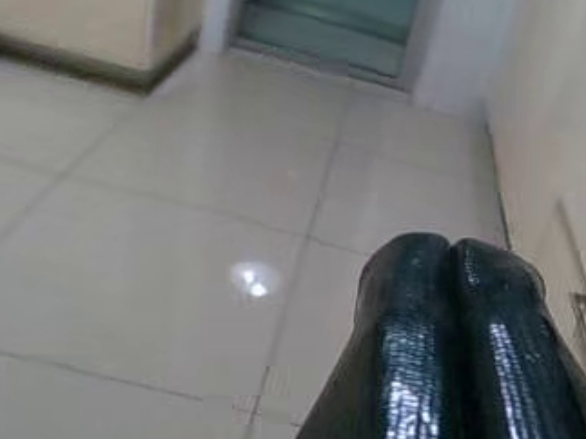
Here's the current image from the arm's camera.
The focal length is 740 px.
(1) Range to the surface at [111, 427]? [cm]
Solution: 103.3
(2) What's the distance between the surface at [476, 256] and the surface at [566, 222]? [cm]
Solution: 111.2
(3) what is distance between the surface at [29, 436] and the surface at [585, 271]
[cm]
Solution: 77.1
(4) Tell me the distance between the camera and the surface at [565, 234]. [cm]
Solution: 112.4
